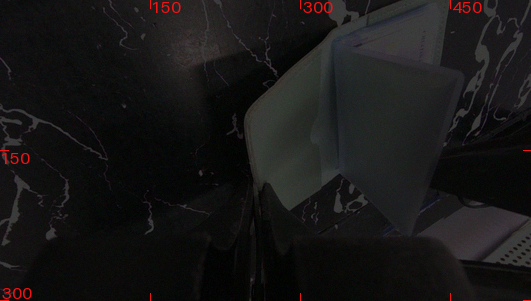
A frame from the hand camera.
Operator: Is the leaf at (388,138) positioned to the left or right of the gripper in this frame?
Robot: It's right for the leaf at (388,138).
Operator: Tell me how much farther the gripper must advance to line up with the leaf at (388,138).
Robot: Still 0.3 inches.
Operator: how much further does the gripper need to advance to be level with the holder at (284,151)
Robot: 0.7 inches forward.
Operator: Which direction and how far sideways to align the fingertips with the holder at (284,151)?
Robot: About 0.6 inches to the right.
